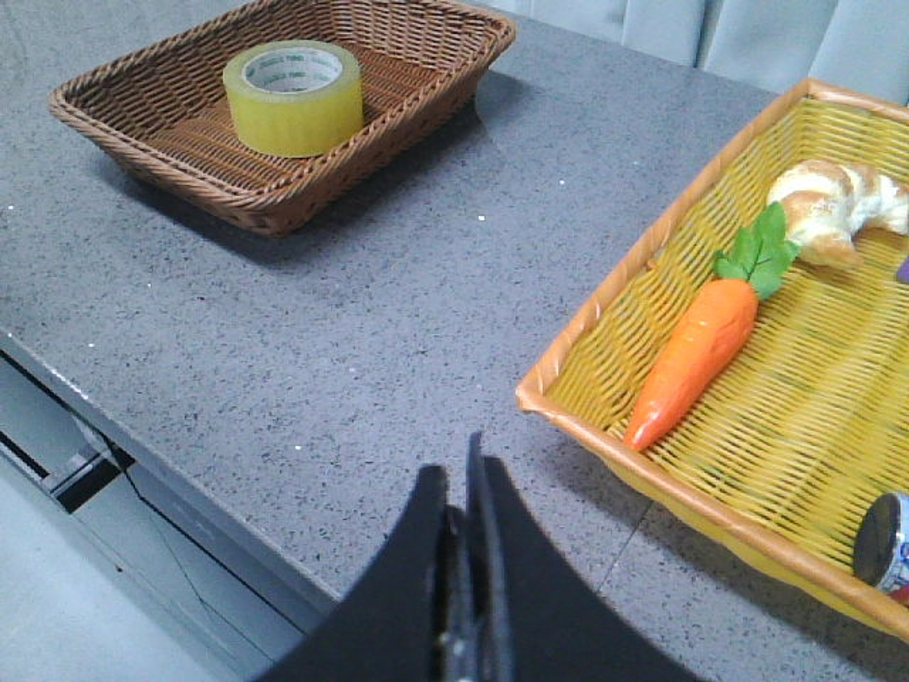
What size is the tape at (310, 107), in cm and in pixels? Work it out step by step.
True size ≈ 10.5 cm
Edge pixels: (229, 104), (361, 92)
Apparent size = √((361 - 229)² + (104 - 92)²) = 133 px
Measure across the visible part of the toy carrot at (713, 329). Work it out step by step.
True size ≈ 3.8 cm
Edge pixels: (685, 314), (742, 346)
Apparent size = √((742 - 685)² + (346 - 314)²) = 65 px
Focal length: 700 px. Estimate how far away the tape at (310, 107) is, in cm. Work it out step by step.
Distance from the camera = focal length · true size / apparent size = 700 · 10.5 / 133 = 55.3 cm
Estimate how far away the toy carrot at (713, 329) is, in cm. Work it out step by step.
Distance from the camera = focal length · true size / apparent size = 700 · 3.8 / 65 = 40.9 cm
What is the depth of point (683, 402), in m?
0.386
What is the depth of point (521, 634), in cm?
6.8
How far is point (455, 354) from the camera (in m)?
0.447
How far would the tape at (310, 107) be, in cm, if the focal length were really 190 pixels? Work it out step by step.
Distance from the camera = focal length · true size / apparent size = 190 · 10.5 / 133 = 15.0 cm
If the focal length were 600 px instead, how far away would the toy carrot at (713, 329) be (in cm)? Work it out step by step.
Distance from the camera = focal length · true size / apparent size = 600 · 3.8 / 65 = 35.1 cm
